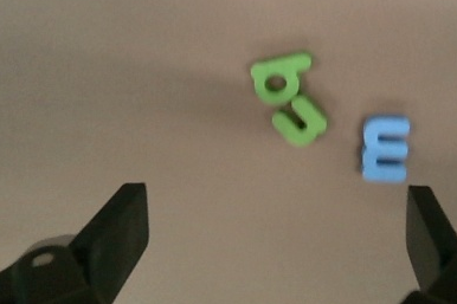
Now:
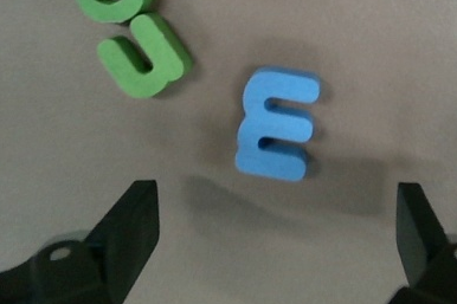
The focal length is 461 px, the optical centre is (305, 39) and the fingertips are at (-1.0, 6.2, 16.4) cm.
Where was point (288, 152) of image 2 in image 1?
[395, 164]
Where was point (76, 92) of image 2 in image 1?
[258, 146]
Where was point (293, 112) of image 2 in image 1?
[395, 142]
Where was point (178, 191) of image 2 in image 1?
[329, 197]
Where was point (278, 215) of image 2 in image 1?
[392, 204]
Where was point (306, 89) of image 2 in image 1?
[401, 127]
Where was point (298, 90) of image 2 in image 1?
[397, 128]
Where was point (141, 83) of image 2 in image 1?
[301, 136]
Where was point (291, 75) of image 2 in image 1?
[392, 120]
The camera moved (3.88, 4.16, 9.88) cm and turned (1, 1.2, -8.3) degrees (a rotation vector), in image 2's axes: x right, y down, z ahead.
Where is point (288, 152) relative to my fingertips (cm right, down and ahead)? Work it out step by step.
Same point in image 1: (395, 164)
Lens distortion: small
Corrected for the turn = (395, 164) rotated by (-1, -1.2, 8.3) degrees = (366, 183)
Shift in x = 366 − 288 = 78 px
Pixels from centre = 366 − 305 = 61 px
Depth = (focal length × move right − pixels from centre × move ahead) ÷ shift = (461 × 3.88 − 61 × 9.88) ÷ 78 = (1788.68 − 602.68) ÷ 78 = 1186 ÷ 78 = 15.2 cm
Right of the camera = (x − centre x) × depth ÷ focal length = (288 − 305) × 15.2 ÷ 461 = -0.6 cm
Down from the camera = (y − centre y) × depth ÷ focal length = (152 − 39) × 15.2 ÷ 461 = 3.7 cm
Offset = (right, down, depth) − fingertips = (-0.6, 3.7, 15.2) − (-1.0, 6.2, 16.4) = (0.4, -2.5, -1.2) cm
Between the fingers? no
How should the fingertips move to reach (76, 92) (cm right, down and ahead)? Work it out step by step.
Same point in image 1: (258, 146)
Lens distortion: small
Corrected for the turn = (258, 146) rotated by (-1, -1.2, 8.3) degrees = (232, 146)
Shift in x = 232 − 76 = 156 px
Pixels from centre = 232 − 305 = -73 px
Depth = (focal length × move right − pixels from centre × move ahead) ÷ shift = (461 × 3.88 − (-73) × 9.88) ÷ 156 = (1788.68 − (-721.24)) ÷ 156 = 2509.92 ÷ 156 = 16.1 cm
Right of the camera = (x − centre x) × depth ÷ focal length = (76 − 305) × 16.1 ÷ 461 = -8.0 cm
Down from the camera = (y − centre y) × depth ÷ focal length = (92 − 39) × 16.1 ÷ 461 = 1.9 cm
Offset = (right, down, depth) − fingertips = (-8.0, 1.9, 16.1) − (-1.0, 6.2, 16.4) = (-7.0, -4.3, -0.3) cm
Between the fingers? no
